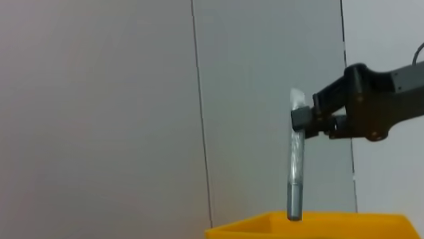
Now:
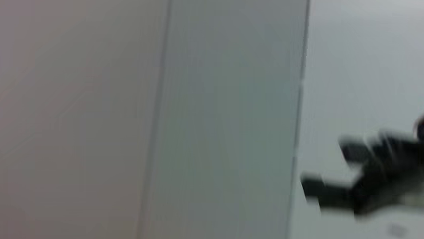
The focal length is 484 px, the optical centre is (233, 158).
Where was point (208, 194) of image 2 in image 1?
[265, 96]
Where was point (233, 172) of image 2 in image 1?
[286, 69]
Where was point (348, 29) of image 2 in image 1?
out of view
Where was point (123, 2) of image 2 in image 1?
out of view
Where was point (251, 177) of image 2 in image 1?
[305, 71]
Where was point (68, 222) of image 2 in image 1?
[141, 142]
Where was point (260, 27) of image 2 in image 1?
out of view
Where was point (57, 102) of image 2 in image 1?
[103, 30]
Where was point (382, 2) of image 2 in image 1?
out of view
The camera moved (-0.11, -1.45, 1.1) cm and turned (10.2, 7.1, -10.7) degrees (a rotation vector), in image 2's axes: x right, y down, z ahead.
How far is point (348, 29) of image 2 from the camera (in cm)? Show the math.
In image 1: out of view, so can't triangulate
Depth by eye ≈ 95.5 cm
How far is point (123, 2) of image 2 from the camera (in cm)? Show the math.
In image 1: out of view, so can't triangulate
Depth by eye ≈ 56.9 cm
